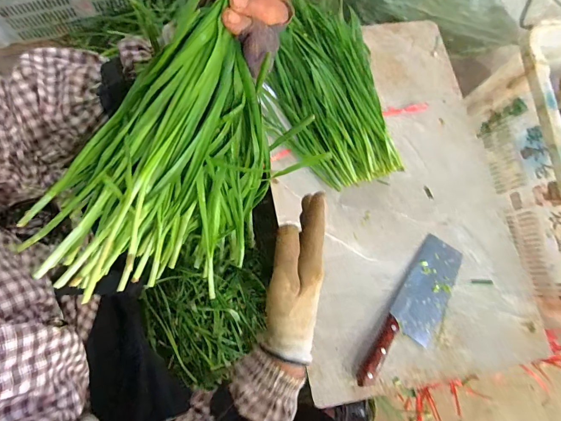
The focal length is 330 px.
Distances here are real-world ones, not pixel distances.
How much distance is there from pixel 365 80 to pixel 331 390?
1.790 feet

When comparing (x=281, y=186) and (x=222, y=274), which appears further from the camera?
(x=222, y=274)

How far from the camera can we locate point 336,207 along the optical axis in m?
0.617

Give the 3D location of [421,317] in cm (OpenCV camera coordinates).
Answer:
(23.0, 17.7, 59.8)

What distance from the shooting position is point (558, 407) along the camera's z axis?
90.0 cm

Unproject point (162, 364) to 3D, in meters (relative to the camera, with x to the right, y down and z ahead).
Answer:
(-0.219, 0.282, 0.599)

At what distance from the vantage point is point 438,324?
1.963 feet

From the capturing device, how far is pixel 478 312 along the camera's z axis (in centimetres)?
62.0

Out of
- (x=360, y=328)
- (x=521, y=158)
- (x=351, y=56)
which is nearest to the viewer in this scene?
(x=360, y=328)

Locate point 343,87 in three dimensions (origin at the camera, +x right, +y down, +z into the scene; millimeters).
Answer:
(113, -228, 630)

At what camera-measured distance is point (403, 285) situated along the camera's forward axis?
0.611 m

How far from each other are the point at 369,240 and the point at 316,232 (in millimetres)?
295

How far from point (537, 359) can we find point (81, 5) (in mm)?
1248

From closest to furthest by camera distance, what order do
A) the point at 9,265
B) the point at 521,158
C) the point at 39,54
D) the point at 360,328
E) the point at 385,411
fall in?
1. the point at 9,265
2. the point at 39,54
3. the point at 360,328
4. the point at 521,158
5. the point at 385,411

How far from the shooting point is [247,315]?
0.657m

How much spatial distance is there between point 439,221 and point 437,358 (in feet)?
0.759

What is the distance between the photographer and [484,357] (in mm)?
607

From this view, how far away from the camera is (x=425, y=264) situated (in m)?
0.620

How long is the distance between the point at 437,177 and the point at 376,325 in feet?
0.976

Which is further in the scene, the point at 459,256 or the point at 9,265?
the point at 459,256

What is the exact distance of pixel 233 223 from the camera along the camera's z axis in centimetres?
33.1

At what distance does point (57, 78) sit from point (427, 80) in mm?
676

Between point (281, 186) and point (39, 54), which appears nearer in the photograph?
point (39, 54)
